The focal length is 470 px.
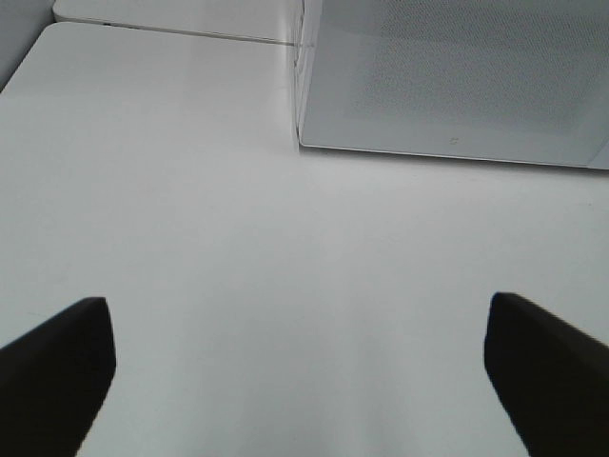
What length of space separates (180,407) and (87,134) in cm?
32.9

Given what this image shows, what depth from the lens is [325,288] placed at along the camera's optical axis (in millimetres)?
425

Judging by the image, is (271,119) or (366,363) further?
(271,119)

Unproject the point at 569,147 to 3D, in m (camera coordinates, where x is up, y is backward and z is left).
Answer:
(0.068, -0.534, -0.301)

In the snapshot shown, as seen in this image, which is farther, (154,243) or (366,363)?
(154,243)

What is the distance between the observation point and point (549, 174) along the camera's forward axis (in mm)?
557

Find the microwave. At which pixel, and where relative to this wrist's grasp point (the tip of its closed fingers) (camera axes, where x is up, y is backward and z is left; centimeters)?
(458, 76), offset (16.0, -34.2, -15.2)

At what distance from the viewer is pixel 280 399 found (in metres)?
0.357

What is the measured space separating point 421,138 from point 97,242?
1.146 feet

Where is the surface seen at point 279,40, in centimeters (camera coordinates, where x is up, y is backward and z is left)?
(24.9, -70.2, 3.5)

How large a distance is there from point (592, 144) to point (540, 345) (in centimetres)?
52.2

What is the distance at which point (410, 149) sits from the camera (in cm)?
53.3

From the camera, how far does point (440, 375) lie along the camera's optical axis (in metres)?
0.378

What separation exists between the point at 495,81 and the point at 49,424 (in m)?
0.476

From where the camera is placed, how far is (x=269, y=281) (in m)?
0.425

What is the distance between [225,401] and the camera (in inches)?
13.88

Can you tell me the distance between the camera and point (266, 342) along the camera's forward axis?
1.267 ft
